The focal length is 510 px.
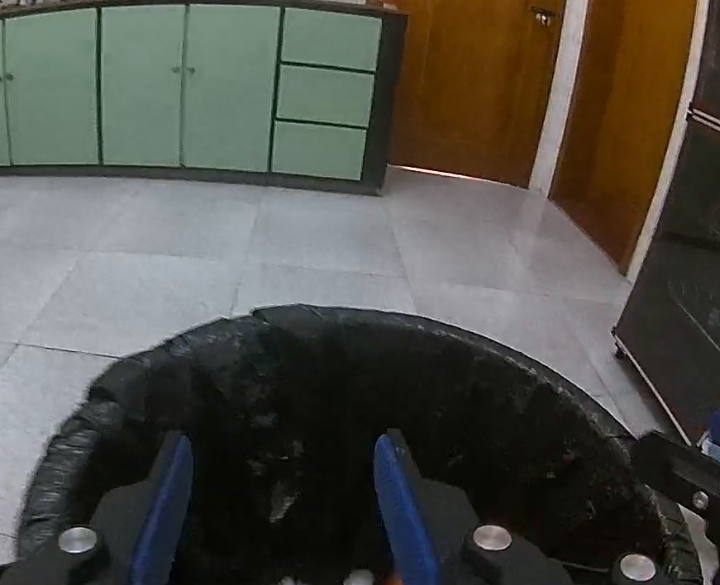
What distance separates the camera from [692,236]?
39.16 inches

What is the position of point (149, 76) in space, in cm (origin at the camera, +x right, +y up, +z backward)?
(-77.1, 83.4, -167.7)

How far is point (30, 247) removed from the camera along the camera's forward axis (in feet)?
4.316

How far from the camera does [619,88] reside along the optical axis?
6.682ft

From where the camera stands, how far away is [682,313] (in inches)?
40.12

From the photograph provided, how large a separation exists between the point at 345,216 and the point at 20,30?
5.003ft

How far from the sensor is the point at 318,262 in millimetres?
1486

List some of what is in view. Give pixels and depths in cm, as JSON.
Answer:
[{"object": "black bag", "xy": [448, 360], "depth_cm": 33.1}, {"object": "tiled floor", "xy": [200, 244], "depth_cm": 146.8}]

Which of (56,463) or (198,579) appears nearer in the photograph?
(56,463)

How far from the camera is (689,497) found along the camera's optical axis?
0.128 meters

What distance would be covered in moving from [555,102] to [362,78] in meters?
1.146

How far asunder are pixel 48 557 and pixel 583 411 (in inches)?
11.63

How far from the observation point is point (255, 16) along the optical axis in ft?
5.272

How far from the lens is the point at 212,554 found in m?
0.298

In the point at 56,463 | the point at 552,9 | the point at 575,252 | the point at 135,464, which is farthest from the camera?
the point at 552,9

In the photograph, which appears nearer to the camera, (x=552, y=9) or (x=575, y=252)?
(x=575, y=252)

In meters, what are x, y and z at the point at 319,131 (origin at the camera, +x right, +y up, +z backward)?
(-0.143, 0.613, -1.862)

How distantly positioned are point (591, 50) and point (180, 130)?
6.340 feet
